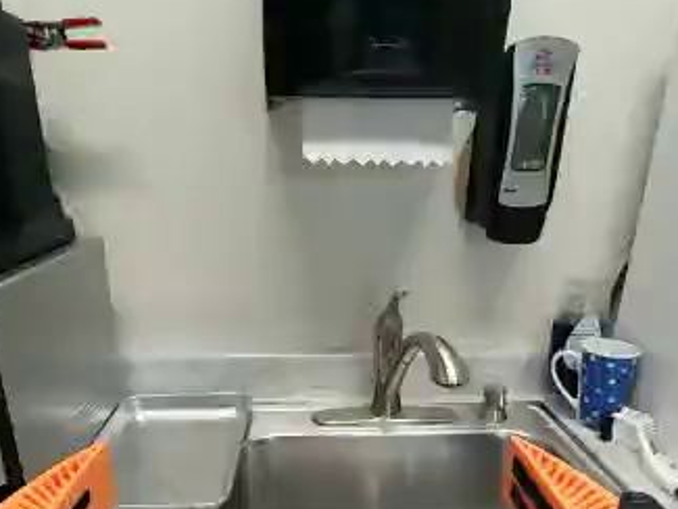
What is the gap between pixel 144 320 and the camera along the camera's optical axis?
91.3 cm

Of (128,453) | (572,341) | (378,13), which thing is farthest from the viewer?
(572,341)

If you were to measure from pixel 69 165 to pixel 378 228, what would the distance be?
1.775ft

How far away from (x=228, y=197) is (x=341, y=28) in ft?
1.157

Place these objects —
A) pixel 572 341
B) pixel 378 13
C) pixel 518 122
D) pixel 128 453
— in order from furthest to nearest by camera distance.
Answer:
pixel 572 341 → pixel 518 122 → pixel 128 453 → pixel 378 13

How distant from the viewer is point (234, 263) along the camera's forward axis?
2.979ft

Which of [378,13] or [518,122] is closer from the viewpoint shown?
[378,13]

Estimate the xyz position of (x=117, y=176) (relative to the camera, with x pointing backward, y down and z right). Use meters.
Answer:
(-0.861, -0.130, -0.379)

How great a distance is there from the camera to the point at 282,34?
63.8 centimetres

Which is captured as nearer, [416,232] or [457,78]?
[457,78]

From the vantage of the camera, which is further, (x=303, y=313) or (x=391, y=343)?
(x=303, y=313)

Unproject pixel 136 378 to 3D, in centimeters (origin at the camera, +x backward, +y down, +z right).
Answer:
(-90.0, 23.6, -38.6)

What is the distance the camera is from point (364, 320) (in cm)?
95.0

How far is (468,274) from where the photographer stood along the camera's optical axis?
3.121ft

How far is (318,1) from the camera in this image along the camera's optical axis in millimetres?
632

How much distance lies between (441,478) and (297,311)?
397 mm

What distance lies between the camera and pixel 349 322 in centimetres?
94.9

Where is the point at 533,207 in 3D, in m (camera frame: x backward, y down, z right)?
(-0.838, -0.068, 0.305)

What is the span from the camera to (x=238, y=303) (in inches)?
36.31

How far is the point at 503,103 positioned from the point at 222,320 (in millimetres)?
592

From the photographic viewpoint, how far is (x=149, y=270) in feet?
2.940

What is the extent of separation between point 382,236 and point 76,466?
80.3cm

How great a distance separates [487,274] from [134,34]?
2.354 ft
